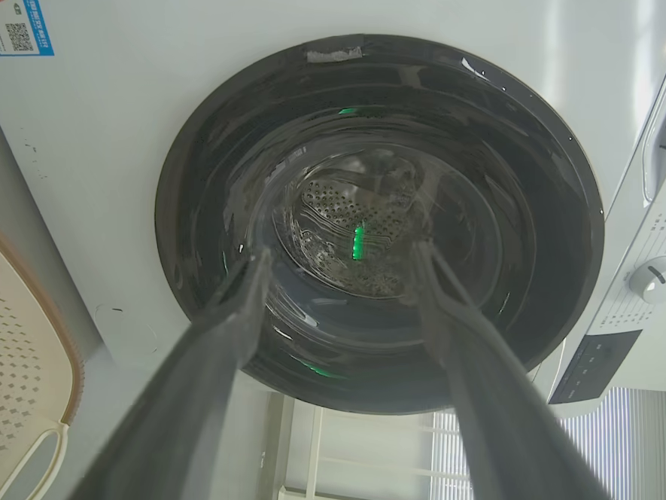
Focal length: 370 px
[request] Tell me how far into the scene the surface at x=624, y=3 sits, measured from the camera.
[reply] Maybe 0.275 meters.
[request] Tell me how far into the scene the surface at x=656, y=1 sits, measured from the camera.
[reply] Maybe 0.271 meters.
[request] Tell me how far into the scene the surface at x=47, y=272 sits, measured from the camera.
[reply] Maybe 0.547 meters.
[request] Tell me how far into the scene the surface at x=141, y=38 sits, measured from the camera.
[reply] Maybe 0.361 meters.
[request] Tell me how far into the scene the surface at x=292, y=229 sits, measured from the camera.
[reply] Maybe 0.483 meters.
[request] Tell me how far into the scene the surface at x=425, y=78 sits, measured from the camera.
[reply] Maybe 0.311 meters.
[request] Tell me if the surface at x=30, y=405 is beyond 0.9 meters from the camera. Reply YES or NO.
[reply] NO
